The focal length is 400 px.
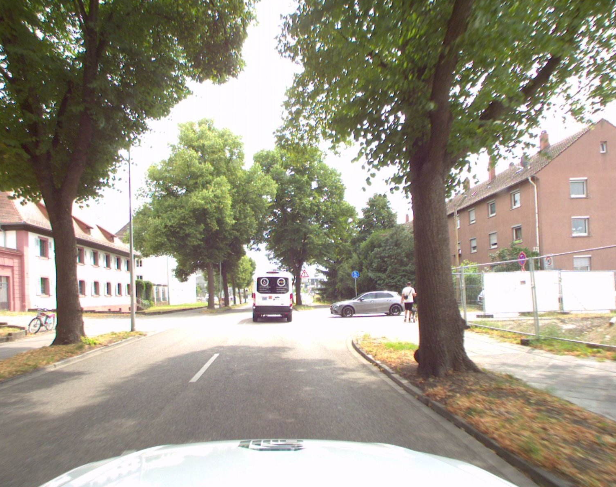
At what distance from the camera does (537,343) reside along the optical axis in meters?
9.17

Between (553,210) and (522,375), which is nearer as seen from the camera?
(522,375)

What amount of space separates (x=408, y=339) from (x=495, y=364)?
3738 millimetres

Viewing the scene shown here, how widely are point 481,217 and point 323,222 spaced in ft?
50.6

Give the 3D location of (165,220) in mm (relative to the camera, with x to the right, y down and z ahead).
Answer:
(-10729, -1699, 28908)

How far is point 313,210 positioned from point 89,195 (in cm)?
3032

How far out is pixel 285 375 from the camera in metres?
6.93

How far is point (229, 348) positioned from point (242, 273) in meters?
48.5

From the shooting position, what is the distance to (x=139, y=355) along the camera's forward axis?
31.0 feet

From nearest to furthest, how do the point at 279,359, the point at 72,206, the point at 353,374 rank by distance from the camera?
1. the point at 353,374
2. the point at 279,359
3. the point at 72,206

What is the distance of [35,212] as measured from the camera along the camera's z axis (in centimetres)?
3092

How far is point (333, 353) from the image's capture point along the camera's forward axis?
9466mm

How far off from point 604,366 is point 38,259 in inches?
1322

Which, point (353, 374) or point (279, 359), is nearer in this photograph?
point (353, 374)

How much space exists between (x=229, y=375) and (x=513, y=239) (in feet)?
106

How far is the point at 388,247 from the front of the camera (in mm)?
34523

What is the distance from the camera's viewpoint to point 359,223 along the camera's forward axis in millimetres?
48352

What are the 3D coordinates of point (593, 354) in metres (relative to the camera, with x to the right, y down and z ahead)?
(5.36, 2.11, 7.96)

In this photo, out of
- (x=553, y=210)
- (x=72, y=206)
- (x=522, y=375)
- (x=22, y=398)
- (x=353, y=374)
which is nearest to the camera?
(x=22, y=398)

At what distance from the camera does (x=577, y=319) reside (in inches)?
644

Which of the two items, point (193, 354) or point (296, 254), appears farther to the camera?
point (296, 254)

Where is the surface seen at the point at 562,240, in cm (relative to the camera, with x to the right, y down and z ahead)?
(1772, -4, 3034)

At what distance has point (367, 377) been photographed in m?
6.88
